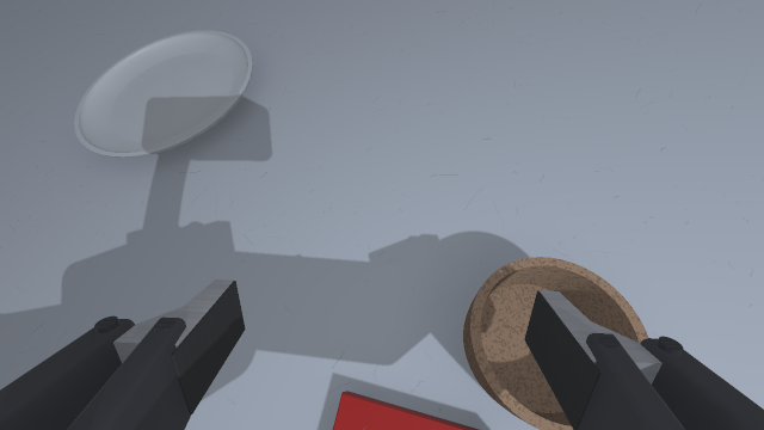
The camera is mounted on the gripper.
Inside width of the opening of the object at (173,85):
0.143 m
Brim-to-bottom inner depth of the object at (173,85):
0.008 m
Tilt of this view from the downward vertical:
28°
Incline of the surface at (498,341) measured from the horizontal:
0°
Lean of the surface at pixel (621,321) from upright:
1°
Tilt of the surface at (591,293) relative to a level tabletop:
89°
